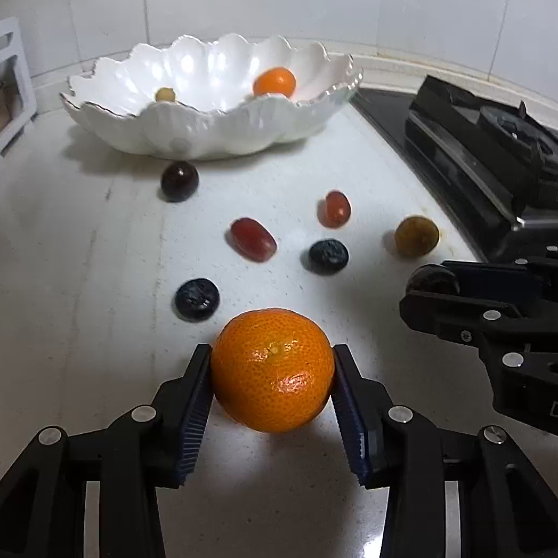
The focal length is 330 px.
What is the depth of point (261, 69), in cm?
36.0
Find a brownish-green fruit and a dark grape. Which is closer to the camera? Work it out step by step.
Brownish-green fruit: at (416, 236), depth ≈ 18.1 cm
Dark grape: at (179, 180), depth ≈ 21.0 cm
Comparison: 18.1 < 21.0
Closer to the camera: brownish-green fruit
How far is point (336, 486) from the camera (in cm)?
11.1
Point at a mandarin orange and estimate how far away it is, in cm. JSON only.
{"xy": [272, 370], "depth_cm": 9.6}
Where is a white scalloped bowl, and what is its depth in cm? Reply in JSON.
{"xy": [211, 112], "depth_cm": 18.3}
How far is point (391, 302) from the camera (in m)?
0.172
